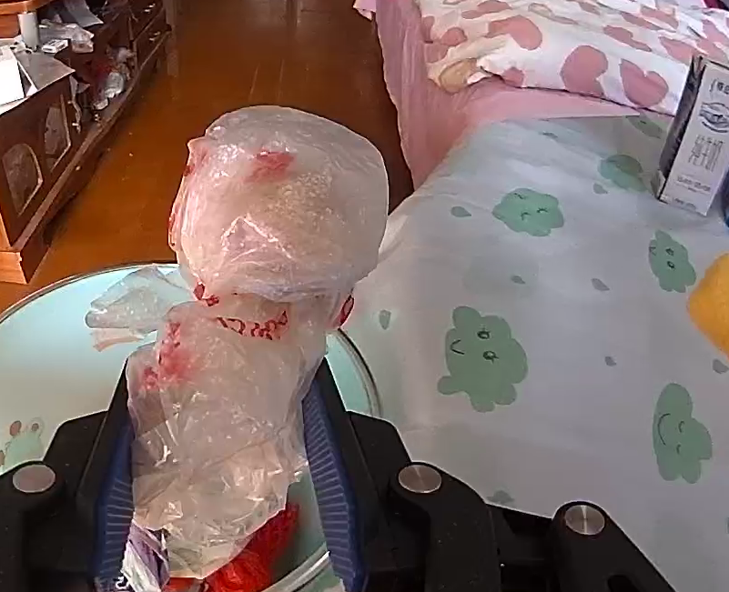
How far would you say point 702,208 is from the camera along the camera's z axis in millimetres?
433

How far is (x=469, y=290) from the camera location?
1.039 ft

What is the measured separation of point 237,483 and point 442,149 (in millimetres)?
1039

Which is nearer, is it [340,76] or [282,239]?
[282,239]

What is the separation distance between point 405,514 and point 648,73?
1102 millimetres

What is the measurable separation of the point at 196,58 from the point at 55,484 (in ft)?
7.531

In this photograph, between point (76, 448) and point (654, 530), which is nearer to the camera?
point (76, 448)

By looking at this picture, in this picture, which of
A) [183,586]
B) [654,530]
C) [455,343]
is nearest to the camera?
[654,530]

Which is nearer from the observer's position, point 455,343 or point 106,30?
point 455,343

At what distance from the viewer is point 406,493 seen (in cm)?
7.9

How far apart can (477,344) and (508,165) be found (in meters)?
0.192

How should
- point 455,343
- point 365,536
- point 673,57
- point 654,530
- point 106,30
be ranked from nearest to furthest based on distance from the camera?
point 365,536 → point 654,530 → point 455,343 → point 673,57 → point 106,30

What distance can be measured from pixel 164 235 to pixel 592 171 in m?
1.032

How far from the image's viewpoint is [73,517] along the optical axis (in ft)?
0.221

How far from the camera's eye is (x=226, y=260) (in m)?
0.115

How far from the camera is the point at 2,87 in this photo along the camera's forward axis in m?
0.787

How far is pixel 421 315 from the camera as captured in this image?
0.988ft

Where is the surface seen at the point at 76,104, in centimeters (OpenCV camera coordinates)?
(-70.7, -48.1, 121.4)

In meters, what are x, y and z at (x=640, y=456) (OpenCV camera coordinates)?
(0.143, 0.081, 0.252)

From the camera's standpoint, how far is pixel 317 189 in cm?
12.8

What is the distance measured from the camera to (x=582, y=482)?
0.235m

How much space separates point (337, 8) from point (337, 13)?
8.7 cm

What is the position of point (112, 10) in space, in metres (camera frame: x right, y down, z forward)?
(-0.734, -0.871, 1.421)
